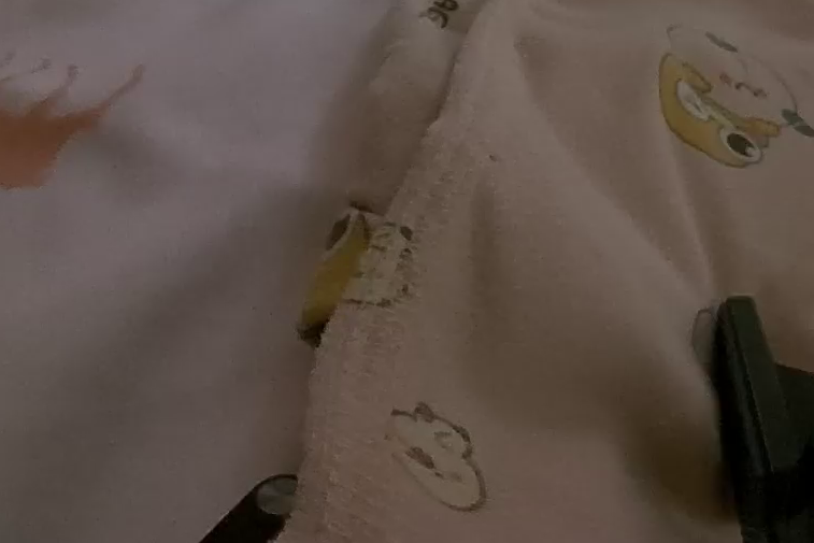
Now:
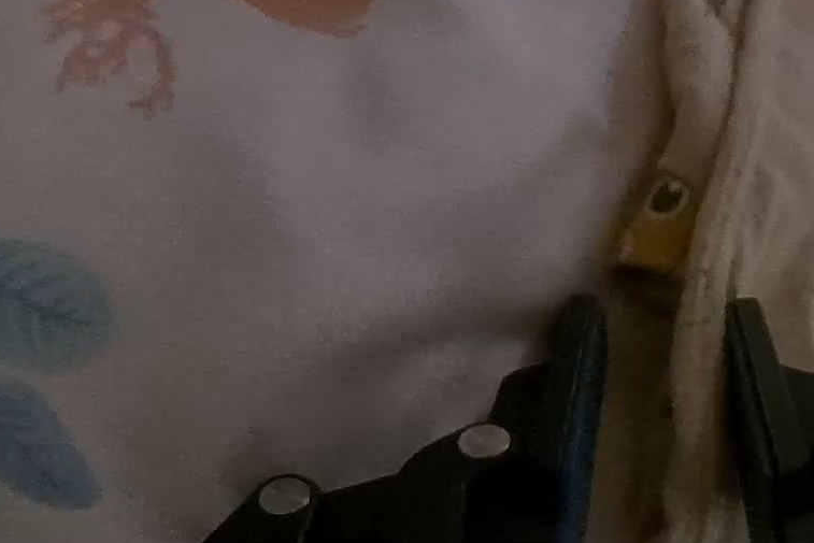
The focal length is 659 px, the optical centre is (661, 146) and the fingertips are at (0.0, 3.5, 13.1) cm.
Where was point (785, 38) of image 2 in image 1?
[538, 19]
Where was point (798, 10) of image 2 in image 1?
out of view
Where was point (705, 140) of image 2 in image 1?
[397, 152]
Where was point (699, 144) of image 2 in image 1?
[388, 159]
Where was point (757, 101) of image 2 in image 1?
[472, 95]
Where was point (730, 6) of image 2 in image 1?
[465, 7]
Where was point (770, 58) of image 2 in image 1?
[503, 45]
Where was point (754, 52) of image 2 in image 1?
[475, 43]
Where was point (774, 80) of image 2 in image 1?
[511, 65]
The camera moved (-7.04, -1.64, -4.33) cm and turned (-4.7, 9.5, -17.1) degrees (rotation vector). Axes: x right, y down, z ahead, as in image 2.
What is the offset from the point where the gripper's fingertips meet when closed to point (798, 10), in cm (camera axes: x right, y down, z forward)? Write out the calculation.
Match in image 1: out of view, so can't triangulate
Estimated depth ≈ 19.6 cm
Right of the camera ≈ 4.2 cm
Down from the camera ≈ -4.2 cm
From the fingertips = (right, down, depth) - fingertips = (4.2, -4.2, 19.6) - (0.0, 3.5, 13.1) = (4.2, -7.7, 6.5) cm
Between the fingers? no
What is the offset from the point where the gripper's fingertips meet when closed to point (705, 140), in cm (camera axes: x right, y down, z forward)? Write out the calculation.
Match in image 1: (397, 152)
Lens distortion: small
With the camera's turn undone = (397, 152) rotated by (4.7, -9.5, 17.1) degrees = (278, -6)
Parallax in x = 278 - 705 = -427 px
Pixels from centre = 278 - 661 = -383 px
Depth = (focal length · move right - pixels from centre · move ahead) / parallax = (659 · (-7.04) - (-383) · (-4.33)) / (-427) = (-4639.36 - 1658.39) / (-427) = -6297.75 / (-427) = 14.7 cm
Right of the camera = (x - centre x) · depth / focal length = (705 - 661) · 14.7 / 659 = 1.0 cm
Down from the camera = (y - centre y) · depth / focal length = (140 - 146) · 14.7 / 659 = -0.1 cm
From the fingertips = (right, down, depth) - fingertips = (1.0, -0.1, 14.7) - (0.0, 3.5, 13.1) = (1.0, -3.6, 1.6) cm
Between the fingers? no
